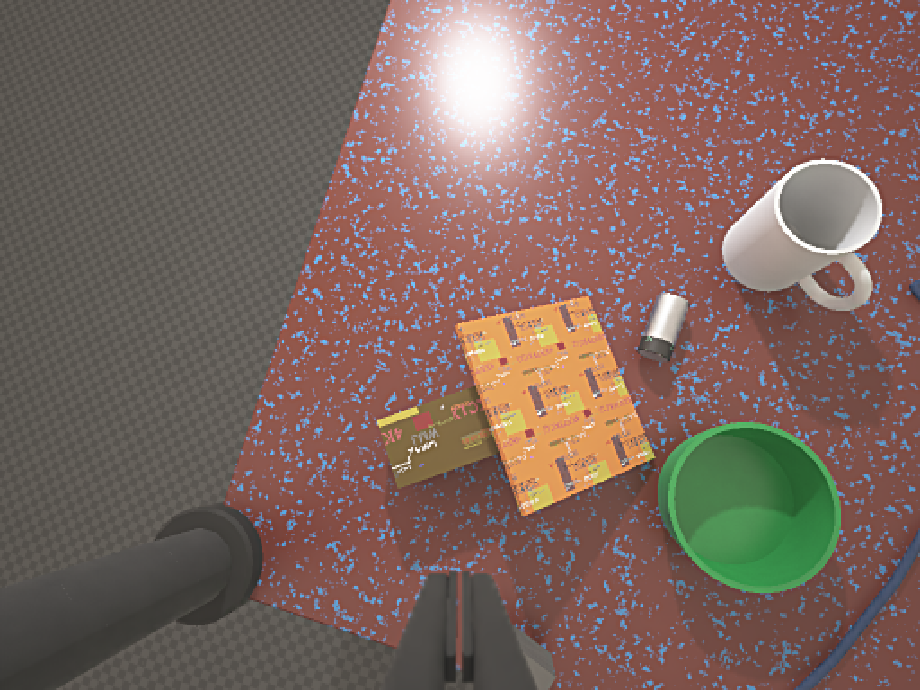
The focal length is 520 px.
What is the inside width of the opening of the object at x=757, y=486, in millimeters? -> 106 mm
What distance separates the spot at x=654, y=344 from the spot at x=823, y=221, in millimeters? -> 161 mm
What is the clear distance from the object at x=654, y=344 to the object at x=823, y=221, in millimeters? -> 51 mm
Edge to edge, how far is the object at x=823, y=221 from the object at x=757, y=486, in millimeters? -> 102 mm
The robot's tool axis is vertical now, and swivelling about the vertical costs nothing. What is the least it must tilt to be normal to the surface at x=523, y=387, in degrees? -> 30°
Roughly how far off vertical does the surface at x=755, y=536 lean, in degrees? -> 90°
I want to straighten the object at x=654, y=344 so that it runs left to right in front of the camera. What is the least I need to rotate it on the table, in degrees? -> 67°
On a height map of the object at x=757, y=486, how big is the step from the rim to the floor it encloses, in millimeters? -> 43 mm
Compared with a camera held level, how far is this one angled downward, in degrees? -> 78°
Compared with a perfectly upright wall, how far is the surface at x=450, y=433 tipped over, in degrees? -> 90°
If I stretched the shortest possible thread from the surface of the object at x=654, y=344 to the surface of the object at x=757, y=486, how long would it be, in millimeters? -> 59 mm
